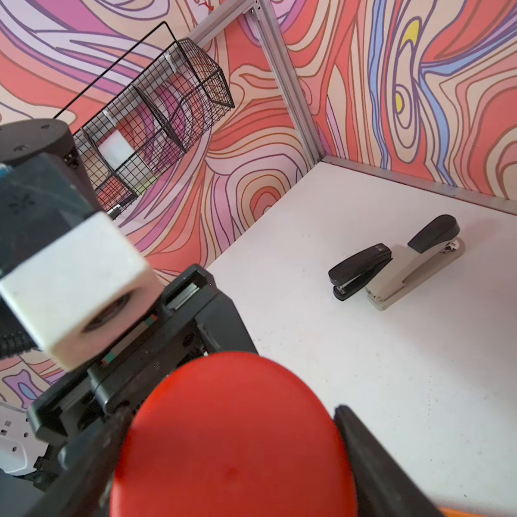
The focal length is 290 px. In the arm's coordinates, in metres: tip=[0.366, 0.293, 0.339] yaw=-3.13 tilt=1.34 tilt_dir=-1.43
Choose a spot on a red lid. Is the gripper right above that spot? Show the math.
Red lid: at (235, 444)
Spot straight below the gripper: (238, 423)
Error right in the picture ~ 0.008 m
Error up in the picture ~ -0.011 m
Picture right, in the arm's axes = (cos(yaw), sin(yaw)) = (cos(-3.13), sin(-3.13)) = (-1.000, -0.012)
Picture up, in the arm's axes = (-sin(yaw), cos(yaw)) = (0.012, -1.000)
Move = error right * picture right + error up * picture up = 0.008 * (-1.000, -0.012) + (-0.011) * (0.012, -1.000) = (-0.008, 0.011) m
Goal = tip + move = (0.366, 0.293) + (-0.008, 0.011) = (0.358, 0.304) m
Distance to move = sqrt((-0.008)**2 + 0.011**2) = 0.014 m
Lined up (within 0.02 m)? 0.014 < 0.02, so yes
